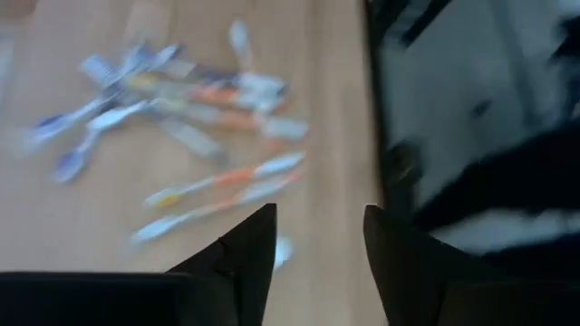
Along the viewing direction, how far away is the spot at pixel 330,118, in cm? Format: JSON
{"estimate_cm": 39.8}
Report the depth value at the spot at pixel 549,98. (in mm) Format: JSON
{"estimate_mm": 1885}
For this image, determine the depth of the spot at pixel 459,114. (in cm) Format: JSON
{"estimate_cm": 162.3}
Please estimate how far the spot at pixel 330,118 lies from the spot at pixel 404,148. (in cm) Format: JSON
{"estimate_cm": 10.4}
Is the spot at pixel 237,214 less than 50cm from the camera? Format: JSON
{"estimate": true}
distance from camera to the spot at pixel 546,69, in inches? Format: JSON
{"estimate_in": 78.1}
